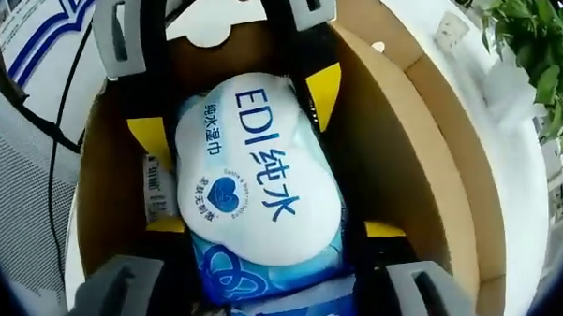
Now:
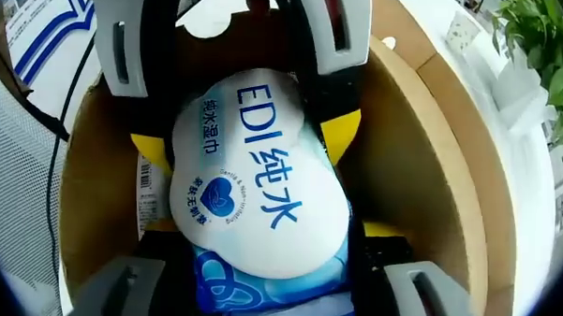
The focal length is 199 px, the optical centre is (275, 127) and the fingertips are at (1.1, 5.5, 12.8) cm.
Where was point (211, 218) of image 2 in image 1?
[218, 214]
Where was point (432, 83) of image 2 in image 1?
[420, 83]
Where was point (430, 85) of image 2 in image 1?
[418, 85]
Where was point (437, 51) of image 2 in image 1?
[424, 52]
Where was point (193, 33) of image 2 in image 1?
[195, 43]
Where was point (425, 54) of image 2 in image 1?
[414, 56]
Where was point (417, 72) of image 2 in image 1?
[405, 72]
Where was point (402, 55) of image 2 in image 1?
[391, 58]
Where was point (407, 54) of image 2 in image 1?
[395, 57]
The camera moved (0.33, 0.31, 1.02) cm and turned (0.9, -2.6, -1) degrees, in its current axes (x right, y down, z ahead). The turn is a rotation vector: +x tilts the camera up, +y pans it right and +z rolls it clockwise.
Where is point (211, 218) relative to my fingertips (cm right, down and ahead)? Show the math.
Match in image 1: (218, 214)
Lens distortion: significant, but it mostly cancels in the depth
Without the rotation = (218, 214) rotated by (-0.9, 2.6, 1) degrees = (226, 216)
Shift in x = 226 - 211 = 15 px
Pixels from centre = 226 - 275 = -49 px
Depth = (focal length * move right - pixels from centre * move ahead) / shift = (199 * 0.33 - (-49) * 1.02) / 15 = (65.67 - (-49.98)) / 15 = 115.65 / 15 = 7.7 cm
Right of the camera ≈ -2.8 cm
Down from the camera ≈ 4.0 cm
Offset = (right, down, depth) - fingertips = (-2.8, 4.0, 7.7) - (1.1, 5.5, 12.8) = (-3.9, -1.5, -5.1) cm
Between the fingers? no
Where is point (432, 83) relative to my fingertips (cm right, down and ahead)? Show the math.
Match in image 1: (420, 83)
Lens distortion: too large to triangulate
Estimated depth ≈ 16.1 cm
Right of the camera ≈ 17.0 cm
Down from the camera ≈ -4.8 cm
Offset = (right, down, depth) - fingertips = (17.0, -4.8, 16.1) - (1.1, 5.5, 12.8) = (15.9, -10.3, 3.3) cm
Between the fingers? no
